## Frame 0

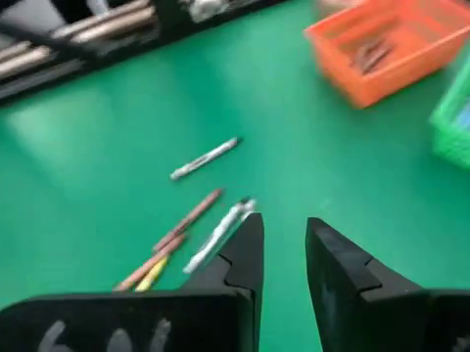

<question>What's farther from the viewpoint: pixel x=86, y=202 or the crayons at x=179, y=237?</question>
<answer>Pixel x=86, y=202</answer>
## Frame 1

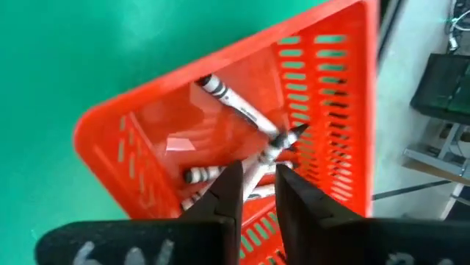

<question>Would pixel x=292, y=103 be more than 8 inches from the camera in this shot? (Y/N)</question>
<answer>N</answer>
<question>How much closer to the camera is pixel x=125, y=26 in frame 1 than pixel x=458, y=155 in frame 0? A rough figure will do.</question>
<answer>7 inches</answer>
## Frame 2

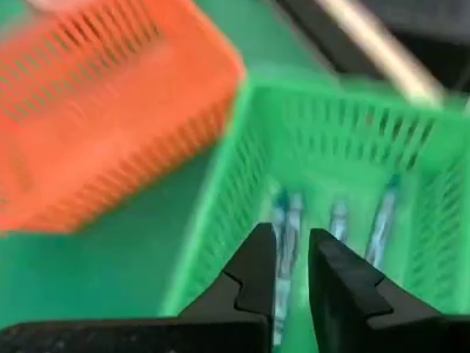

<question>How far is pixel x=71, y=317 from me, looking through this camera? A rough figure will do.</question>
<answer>9 inches</answer>
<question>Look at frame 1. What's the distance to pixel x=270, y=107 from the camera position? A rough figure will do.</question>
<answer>6 inches</answer>
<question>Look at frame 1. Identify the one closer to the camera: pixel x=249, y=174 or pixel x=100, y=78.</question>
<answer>Pixel x=100, y=78</answer>
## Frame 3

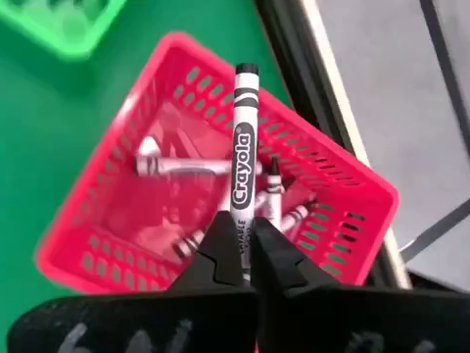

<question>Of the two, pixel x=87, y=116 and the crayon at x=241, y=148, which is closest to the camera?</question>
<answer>The crayon at x=241, y=148</answer>
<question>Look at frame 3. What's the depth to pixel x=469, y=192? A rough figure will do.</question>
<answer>47 inches</answer>
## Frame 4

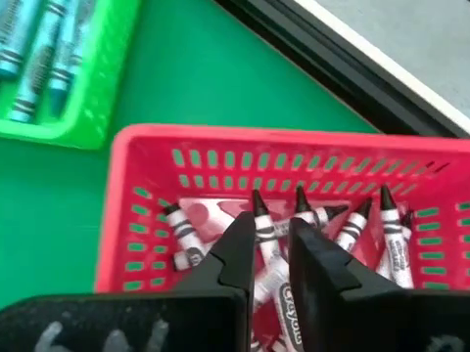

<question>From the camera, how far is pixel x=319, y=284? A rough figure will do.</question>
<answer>3 inches</answer>
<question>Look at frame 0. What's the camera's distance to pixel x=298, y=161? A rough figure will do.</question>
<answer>13 inches</answer>
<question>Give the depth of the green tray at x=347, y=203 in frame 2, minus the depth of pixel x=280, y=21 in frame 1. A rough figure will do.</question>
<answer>3 inches</answer>
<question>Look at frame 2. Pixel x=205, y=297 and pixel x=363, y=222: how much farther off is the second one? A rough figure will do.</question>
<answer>6 inches</answer>
